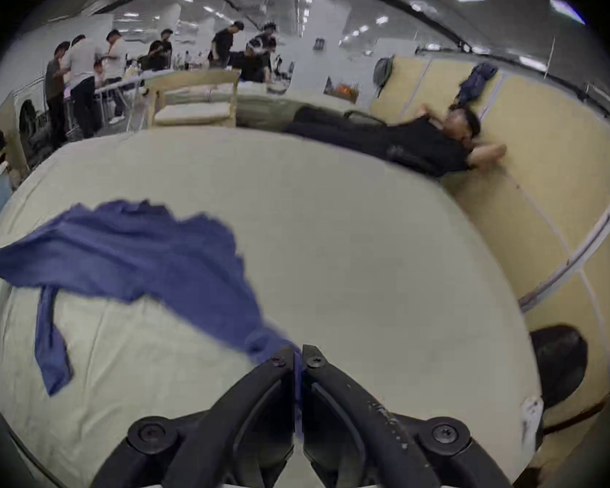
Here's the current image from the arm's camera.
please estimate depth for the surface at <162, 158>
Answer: 47.0 cm
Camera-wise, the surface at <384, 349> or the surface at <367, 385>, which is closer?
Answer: the surface at <367, 385>
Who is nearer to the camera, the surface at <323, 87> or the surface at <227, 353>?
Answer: the surface at <227, 353>
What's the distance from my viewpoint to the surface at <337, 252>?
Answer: 36.7 cm
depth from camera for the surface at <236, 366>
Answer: 20.4 cm
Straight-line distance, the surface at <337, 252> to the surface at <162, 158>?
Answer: 54.5 cm
